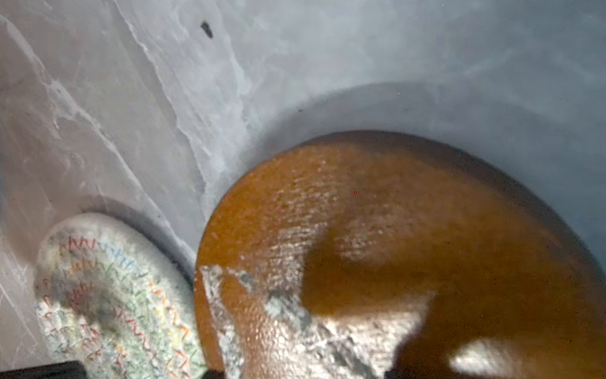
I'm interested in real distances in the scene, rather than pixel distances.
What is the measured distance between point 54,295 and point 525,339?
18.1 centimetres

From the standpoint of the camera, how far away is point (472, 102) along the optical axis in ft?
0.27

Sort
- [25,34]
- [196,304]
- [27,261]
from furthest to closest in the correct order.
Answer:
[27,261] → [25,34] → [196,304]

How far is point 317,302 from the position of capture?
103mm

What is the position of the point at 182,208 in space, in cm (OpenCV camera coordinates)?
(-3.8, 0.5, 13.4)

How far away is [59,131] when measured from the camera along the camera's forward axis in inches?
6.17

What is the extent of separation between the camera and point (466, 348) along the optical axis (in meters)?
0.09

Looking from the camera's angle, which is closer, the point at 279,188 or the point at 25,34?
the point at 279,188

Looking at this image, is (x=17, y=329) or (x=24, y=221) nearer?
(x=24, y=221)

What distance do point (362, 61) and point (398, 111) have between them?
13 mm

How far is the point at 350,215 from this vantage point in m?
0.09

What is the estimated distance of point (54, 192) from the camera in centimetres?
17.1

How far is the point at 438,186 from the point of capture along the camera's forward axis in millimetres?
80

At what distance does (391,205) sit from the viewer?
0.282ft

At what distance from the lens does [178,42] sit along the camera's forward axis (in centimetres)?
11.5

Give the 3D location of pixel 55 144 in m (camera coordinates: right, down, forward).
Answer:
(-0.095, -0.017, 0.160)

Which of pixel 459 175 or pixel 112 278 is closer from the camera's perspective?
pixel 459 175

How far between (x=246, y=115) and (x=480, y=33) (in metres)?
0.06

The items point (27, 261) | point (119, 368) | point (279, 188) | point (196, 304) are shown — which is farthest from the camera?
point (27, 261)

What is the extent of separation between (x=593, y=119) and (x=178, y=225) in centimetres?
11.5

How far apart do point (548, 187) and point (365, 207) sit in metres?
0.04

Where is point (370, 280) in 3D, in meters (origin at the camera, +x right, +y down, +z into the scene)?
(0.015, 0.018, 0.093)
